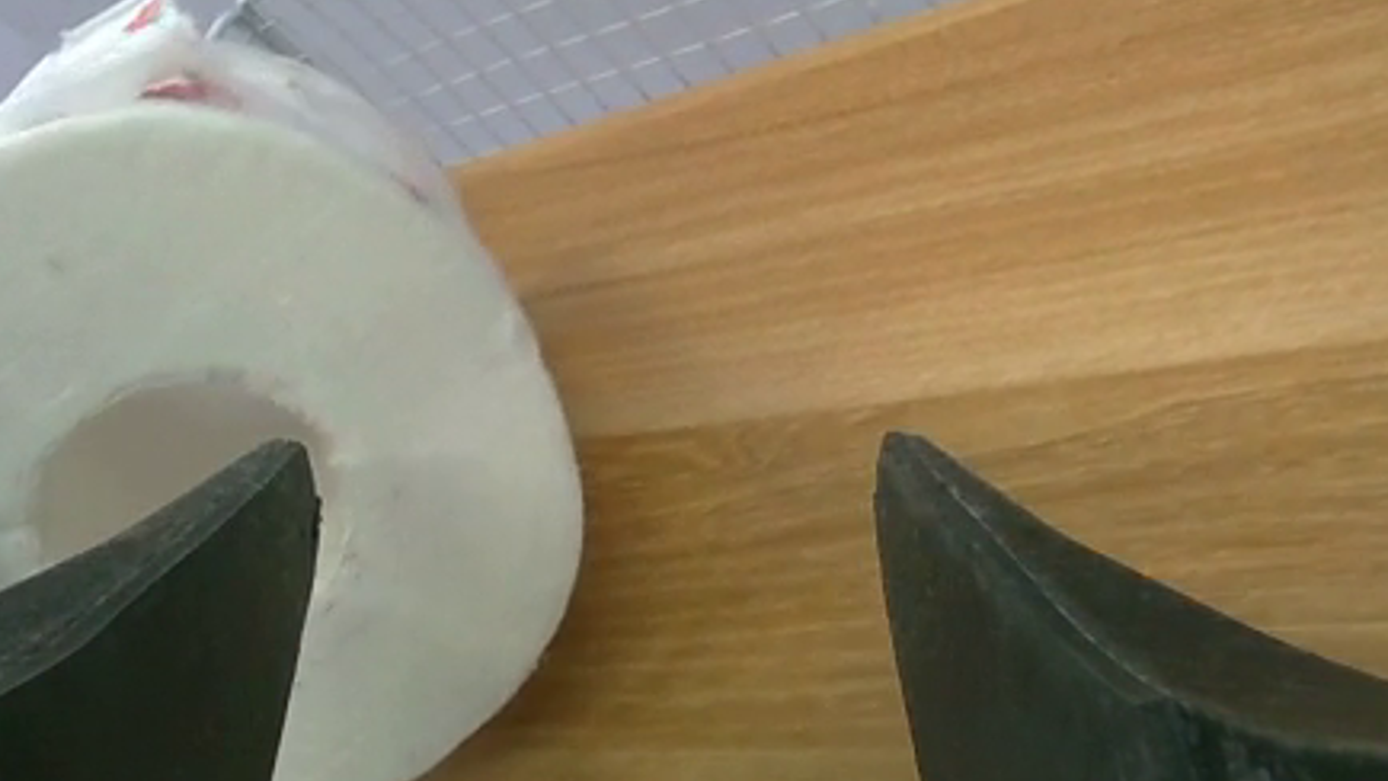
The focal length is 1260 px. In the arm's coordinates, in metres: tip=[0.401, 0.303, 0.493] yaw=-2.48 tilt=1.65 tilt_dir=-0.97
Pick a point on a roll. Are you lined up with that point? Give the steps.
Roll: pixel (126, 296)
Where the gripper would land if it went straight down: (851, 673)
Error right in the picture ≈ -0.043 m
Error up in the picture ≈ 0.022 m
Picture right, in the arm's axes = (cos(yaw), sin(yaw)) = (cos(-2.48), sin(-2.48)) = (-0.789, -0.614)
Picture up, in the arm's axes = (-sin(yaw), cos(yaw)) = (0.614, -0.789)
Move = error right × picture right + error up × picture up = -0.043 × (-0.789, -0.614) + 0.022 × (0.614, -0.789) = (0.047, 0.009) m
New position = tip + move = (0.401, 0.303) + (0.047, 0.009) = (0.448, 0.312) m
Length of the move = √(0.047² + 0.009²) = 0.048 m
Lined up (within 0.02 m)? 0.048 ≥ 0.02, so no
